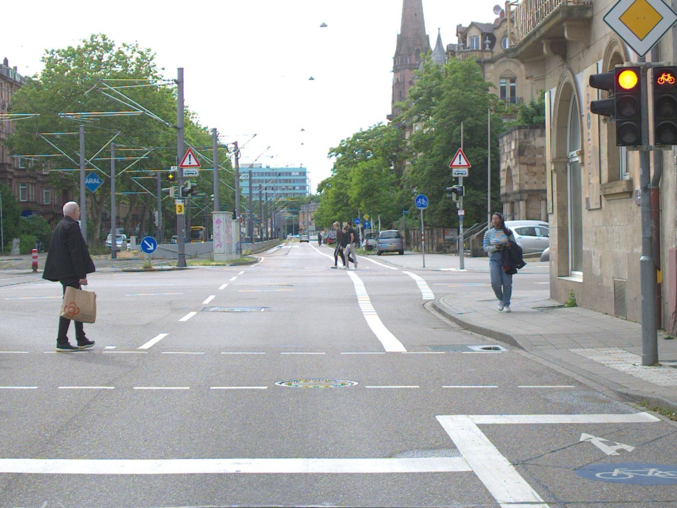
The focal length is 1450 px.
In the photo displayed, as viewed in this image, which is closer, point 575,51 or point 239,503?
point 239,503

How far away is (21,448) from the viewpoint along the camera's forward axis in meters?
9.53

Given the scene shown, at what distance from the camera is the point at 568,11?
22795mm

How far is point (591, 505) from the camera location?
7.75 meters

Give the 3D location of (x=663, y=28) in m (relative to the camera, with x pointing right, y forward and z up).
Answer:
(3.32, 14.87, 2.29)

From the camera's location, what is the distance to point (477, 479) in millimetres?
8545

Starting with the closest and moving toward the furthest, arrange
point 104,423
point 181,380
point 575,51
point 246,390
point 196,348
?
point 104,423 → point 246,390 → point 181,380 → point 196,348 → point 575,51

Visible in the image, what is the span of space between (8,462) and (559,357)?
29.0ft

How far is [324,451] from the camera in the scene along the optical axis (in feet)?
31.5

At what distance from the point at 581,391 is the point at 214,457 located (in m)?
4.84

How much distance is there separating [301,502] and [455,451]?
79.7 inches

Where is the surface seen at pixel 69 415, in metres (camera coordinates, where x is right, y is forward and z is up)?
(-2.09, 11.27, -1.25)

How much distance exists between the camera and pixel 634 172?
2157 cm

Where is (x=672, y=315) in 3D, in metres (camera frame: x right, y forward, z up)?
(4.23, 18.45, -0.78)

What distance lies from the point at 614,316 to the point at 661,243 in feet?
9.34

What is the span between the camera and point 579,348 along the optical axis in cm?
1740

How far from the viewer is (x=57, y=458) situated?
923 cm

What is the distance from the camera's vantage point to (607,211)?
22.6 metres

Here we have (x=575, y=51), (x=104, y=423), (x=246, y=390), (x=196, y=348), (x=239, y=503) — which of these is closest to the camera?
(x=239, y=503)

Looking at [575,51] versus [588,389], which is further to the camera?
[575,51]

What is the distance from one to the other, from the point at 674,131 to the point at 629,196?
20.1 feet

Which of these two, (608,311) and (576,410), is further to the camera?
(608,311)

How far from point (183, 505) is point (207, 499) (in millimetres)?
187
